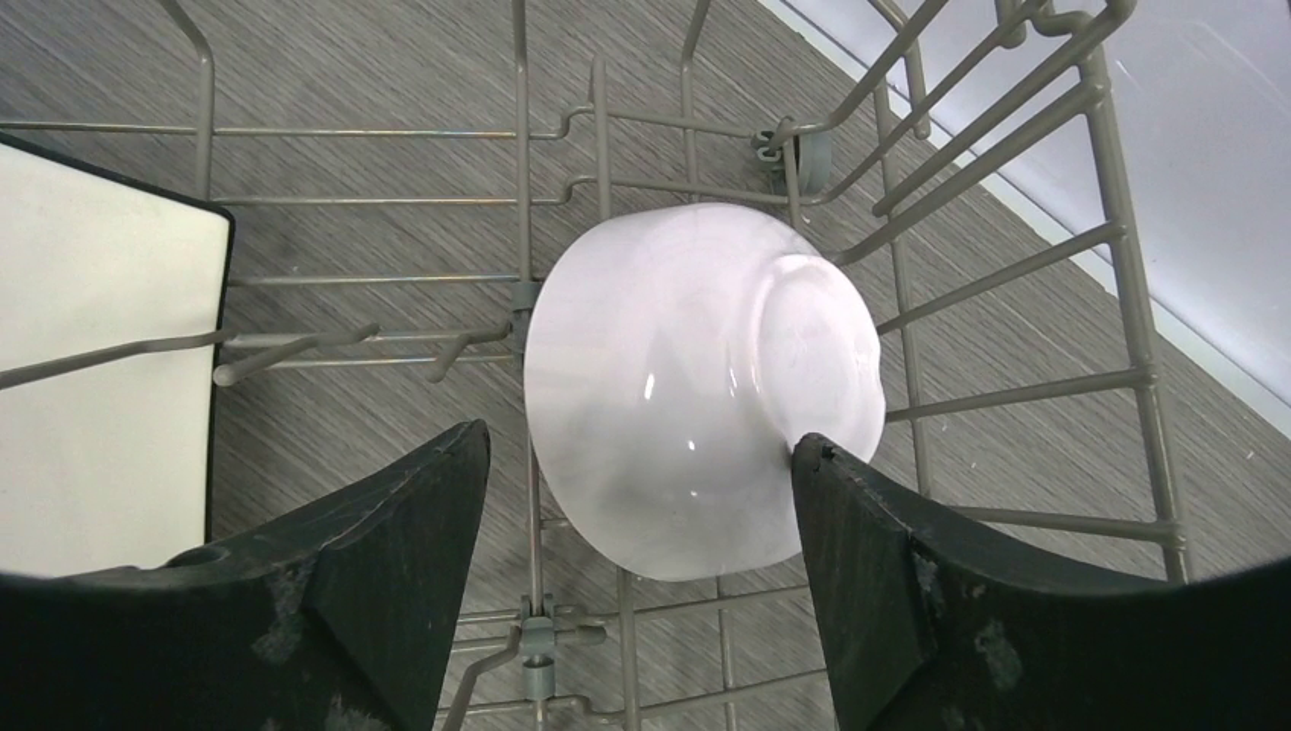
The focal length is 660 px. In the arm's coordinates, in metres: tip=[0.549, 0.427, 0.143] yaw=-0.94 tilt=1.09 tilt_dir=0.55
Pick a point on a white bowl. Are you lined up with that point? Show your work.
White bowl: at (701, 357)
Where the gripper would land if lowered straight down: (635, 442)
Gap right in the image: about 0.014 m
Gap up in the image: about 0.019 m
Image right, in the arm's axes = (cos(yaw), sin(yaw)) = (cos(-0.94), sin(-0.94)) = (0.590, -0.808)
Image up, in the arm's axes = (-sin(yaw), cos(yaw)) = (0.808, 0.590)
Move = gap right * image right + gap up * image up = 0.014 * (0.590, -0.808) + 0.019 * (0.808, 0.590) = (0.024, 0.000) m
Goal = tip + move = (0.549, 0.427) + (0.024, 0.000) = (0.573, 0.427) m
Distance to move = sqrt(0.024^2 + 0.000^2) = 0.024 m
Lined up (within 0.02 m)? 0.024 >= 0.02, so no
